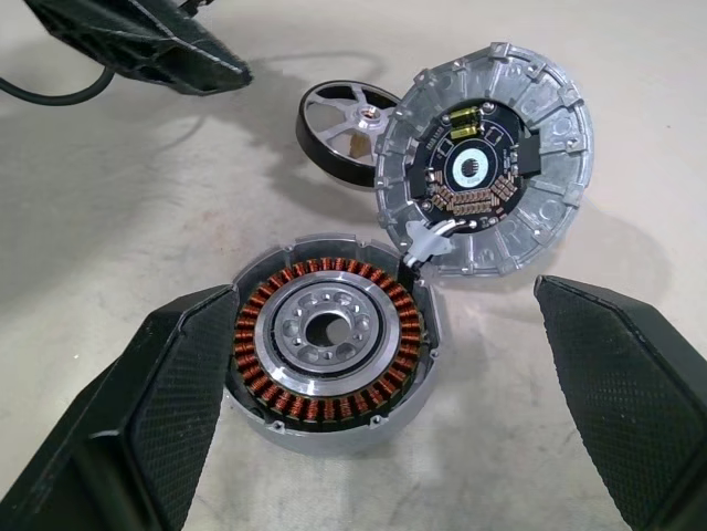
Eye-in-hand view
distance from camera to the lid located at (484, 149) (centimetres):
17
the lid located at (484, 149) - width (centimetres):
9
